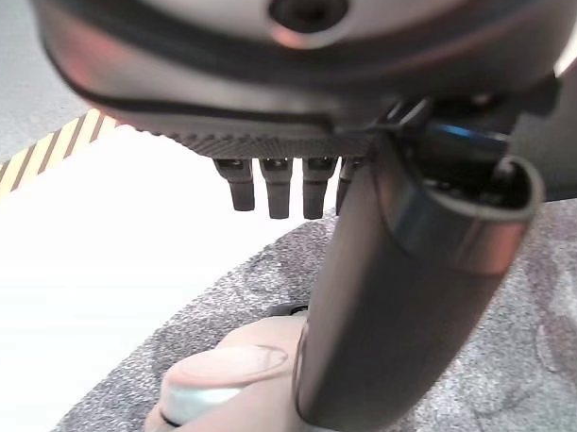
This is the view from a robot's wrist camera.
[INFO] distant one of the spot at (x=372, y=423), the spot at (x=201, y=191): the spot at (x=201, y=191)
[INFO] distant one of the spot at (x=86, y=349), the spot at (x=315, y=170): the spot at (x=86, y=349)
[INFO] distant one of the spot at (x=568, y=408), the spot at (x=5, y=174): the spot at (x=5, y=174)
